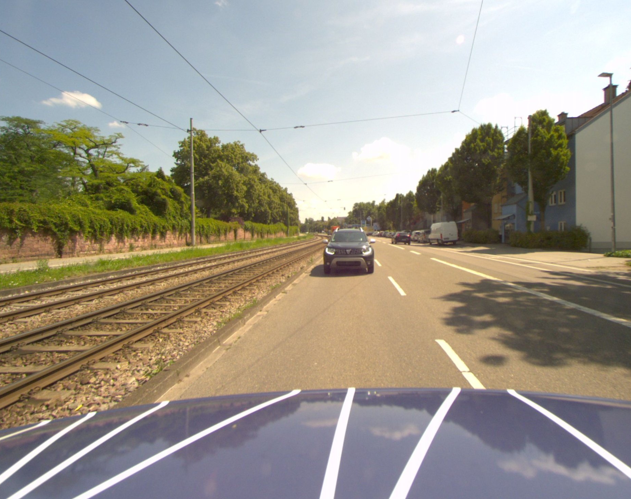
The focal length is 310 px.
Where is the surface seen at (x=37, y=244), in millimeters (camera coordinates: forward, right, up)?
(15834, -12473, 295)

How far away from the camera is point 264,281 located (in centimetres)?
1109

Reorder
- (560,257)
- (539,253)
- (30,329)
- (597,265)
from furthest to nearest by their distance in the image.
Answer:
(539,253) > (560,257) > (597,265) > (30,329)

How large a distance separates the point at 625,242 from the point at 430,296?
85.8ft

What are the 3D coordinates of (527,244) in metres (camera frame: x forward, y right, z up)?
(22.89, 17.07, 0.34)

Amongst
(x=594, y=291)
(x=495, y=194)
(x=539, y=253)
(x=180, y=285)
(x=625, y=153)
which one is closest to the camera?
(x=594, y=291)

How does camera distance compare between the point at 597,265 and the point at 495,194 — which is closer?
the point at 597,265

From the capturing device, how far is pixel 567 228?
22.4 meters

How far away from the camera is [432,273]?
11.2 meters

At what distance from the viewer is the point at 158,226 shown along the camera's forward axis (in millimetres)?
24482

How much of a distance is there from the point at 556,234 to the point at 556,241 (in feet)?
1.90

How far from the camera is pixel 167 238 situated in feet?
86.5

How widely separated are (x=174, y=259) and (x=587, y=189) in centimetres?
2943

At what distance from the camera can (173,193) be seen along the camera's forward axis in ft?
90.8

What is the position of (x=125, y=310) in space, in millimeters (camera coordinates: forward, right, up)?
(7579, -4144, -1316)

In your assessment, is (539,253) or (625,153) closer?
(539,253)

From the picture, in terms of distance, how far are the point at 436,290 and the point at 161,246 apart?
23067 mm

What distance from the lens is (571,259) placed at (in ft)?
51.0

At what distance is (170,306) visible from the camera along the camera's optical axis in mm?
7880

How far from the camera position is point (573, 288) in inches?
303

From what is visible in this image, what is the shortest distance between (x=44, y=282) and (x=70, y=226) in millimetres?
8497

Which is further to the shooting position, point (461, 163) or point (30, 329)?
point (461, 163)

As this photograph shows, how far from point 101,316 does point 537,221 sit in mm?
32096
